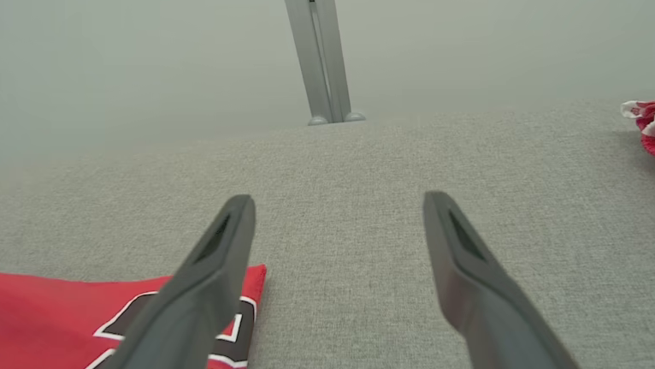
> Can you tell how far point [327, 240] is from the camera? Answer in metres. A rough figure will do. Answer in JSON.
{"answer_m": 0.29}
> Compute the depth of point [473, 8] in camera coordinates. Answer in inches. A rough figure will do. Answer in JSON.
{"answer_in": 25}
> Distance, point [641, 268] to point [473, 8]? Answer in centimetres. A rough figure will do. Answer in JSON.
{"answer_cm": 51}
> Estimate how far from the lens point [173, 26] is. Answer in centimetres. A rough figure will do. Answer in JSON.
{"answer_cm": 71}
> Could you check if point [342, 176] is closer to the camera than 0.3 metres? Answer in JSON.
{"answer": false}
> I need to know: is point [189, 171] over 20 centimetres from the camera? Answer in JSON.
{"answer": true}
